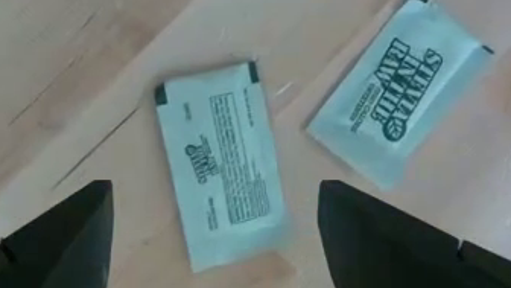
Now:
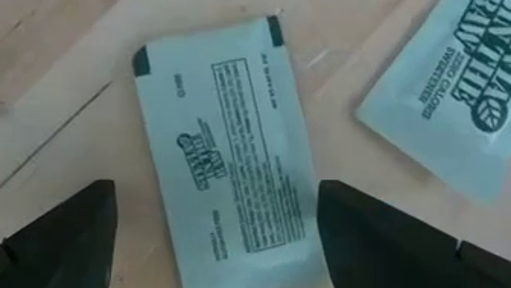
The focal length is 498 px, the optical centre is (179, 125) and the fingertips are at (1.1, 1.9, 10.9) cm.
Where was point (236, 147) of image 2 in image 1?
[225, 153]
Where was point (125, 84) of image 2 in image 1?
[149, 110]
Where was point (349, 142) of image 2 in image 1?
[301, 148]
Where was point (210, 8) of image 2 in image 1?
[209, 54]
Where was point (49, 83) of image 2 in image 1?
[94, 109]
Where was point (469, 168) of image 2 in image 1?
[379, 165]
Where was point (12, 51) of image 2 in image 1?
[66, 85]
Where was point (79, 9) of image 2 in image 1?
[115, 54]
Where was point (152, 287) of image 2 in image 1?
[167, 249]
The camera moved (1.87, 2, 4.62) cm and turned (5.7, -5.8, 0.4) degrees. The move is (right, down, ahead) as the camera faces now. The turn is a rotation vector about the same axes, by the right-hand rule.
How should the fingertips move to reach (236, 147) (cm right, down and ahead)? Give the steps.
In image 1: (225, 153)
Lens distortion: small
With the camera's turn undone = (225, 153) rotated by (-5.7, 5.8, -0.4) degrees = (278, 203)
Disparity in y = 203 - 147 = 56 px
Pixels from centre = 203 - 125 = 78 px
Depth = (focal length * move down - pixels from centre * move ahead) / disparity = (498 * 2 - 78 * 4.62) / 56 = (996 - 360.36) / 56 = 635.64 / 56 = 11.4 cm
Right of the camera = (x - centre x) * depth / focal length = (236 - 179) * 11.4 / 498 = 1.3 cm
Down from the camera = (y - centre y) * depth / focal length = (147 - 125) * 11.4 / 498 = 0.5 cm
Offset = (right, down, depth) - fingertips = (1.3, 0.5, 11.4) - (1.1, 1.9, 10.9) = (0.2, -1.4, 0.5) cm
Between the fingers? maybe
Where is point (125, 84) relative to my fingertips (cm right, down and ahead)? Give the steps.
In image 1: (149, 110)
Lens distortion: small
With the camera's turn undone = (149, 110) rotated by (-5.7, 5.8, -0.4) degrees = (200, 160)
Disparity in y = 160 - 84 = 76 px
Pixels from centre = 160 - 125 = 35 px
Depth = (focal length * move down - pixels from centre * move ahead) / disparity = (498 * 2 - 35 * 4.62) / 76 = (996 - 161.7) / 76 = 834.3 / 76 = 11.0 cm
Right of the camera = (x - centre x) * depth / focal length = (125 - 179) * 11.0 / 498 = -1.2 cm
Down from the camera = (y - centre y) * depth / focal length = (84 - 125) * 11.0 / 498 = -0.9 cm
Offset = (right, down, depth) - fingertips = (-1.2, -0.9, 11.0) - (1.1, 1.9, 10.9) = (-2.3, -2.8, 0.1) cm
Between the fingers? no
